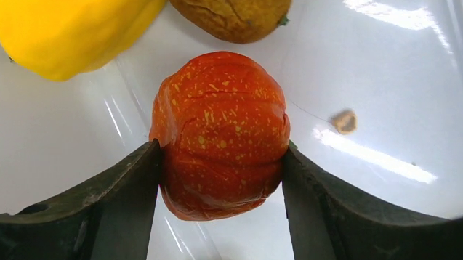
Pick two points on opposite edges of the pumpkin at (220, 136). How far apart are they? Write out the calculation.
Actual size: about 7.1 cm
Endpoints: (202, 55), (238, 214)
Apparent size = sqrt((238 - 202)^2 + (214 - 55)^2) = 163 px
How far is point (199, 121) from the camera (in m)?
0.119
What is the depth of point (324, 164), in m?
0.205
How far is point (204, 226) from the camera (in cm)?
24.3
